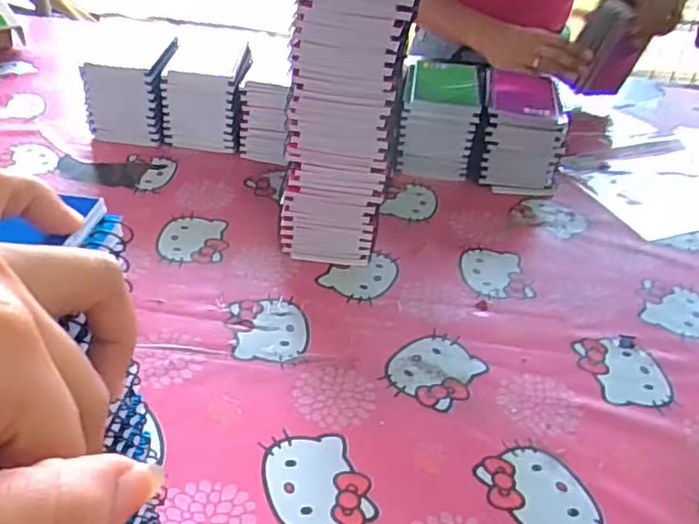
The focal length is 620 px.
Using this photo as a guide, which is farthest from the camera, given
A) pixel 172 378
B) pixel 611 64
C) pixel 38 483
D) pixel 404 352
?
pixel 611 64

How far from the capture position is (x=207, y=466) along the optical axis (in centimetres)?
44.8

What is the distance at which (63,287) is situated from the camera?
16.3 cm

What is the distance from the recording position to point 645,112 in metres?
1.069

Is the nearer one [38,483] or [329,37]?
[38,483]

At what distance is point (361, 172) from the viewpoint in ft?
1.935

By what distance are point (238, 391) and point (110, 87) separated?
0.446m

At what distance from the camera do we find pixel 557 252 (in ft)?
2.324

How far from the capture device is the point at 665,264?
2.322ft

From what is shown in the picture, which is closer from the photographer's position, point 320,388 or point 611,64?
point 320,388

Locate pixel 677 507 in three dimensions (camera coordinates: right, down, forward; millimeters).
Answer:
(242, 181, 470)

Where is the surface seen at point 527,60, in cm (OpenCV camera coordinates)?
(27.8, -31.6, 98.4)

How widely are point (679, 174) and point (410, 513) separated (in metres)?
0.627

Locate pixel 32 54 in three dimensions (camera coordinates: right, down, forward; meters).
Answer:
(-0.513, -0.336, 0.971)

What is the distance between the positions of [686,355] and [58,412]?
595 millimetres

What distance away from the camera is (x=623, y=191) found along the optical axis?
0.854 meters

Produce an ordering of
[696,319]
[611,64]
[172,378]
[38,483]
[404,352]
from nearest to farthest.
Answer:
1. [38,483]
2. [172,378]
3. [404,352]
4. [696,319]
5. [611,64]

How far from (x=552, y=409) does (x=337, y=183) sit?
27.9 cm

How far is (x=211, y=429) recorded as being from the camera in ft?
1.555

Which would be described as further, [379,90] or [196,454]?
[379,90]

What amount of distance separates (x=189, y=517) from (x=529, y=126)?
0.579 meters

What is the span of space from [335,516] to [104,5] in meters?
1.676

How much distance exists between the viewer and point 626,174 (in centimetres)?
86.4
